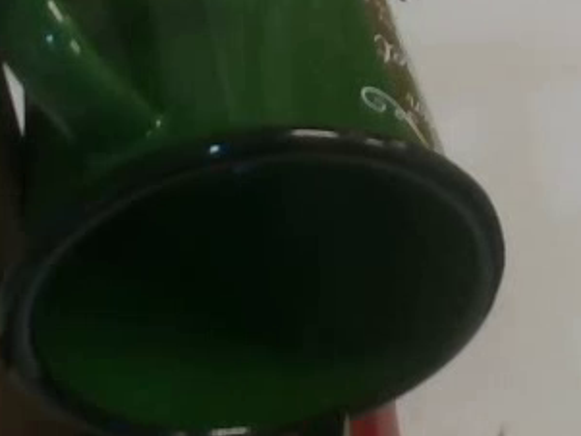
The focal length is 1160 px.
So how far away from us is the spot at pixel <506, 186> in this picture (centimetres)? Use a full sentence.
From the viewpoint of this photo, the spot at pixel <506, 186> is 51.1 centimetres away.

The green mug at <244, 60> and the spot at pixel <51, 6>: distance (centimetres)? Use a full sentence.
The estimated distance from the spot at pixel <51, 6> to the green mug at <244, 60> is 3.5 centimetres.

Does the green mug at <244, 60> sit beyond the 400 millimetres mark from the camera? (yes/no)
no

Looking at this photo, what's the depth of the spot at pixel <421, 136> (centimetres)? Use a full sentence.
Measured from the camera, the spot at pixel <421, 136> is 20.3 centimetres away.

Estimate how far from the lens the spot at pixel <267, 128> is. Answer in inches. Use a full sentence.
From the viewpoint of this photo, the spot at pixel <267, 128> is 7.4 inches away.

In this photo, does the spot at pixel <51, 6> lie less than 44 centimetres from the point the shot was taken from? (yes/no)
yes

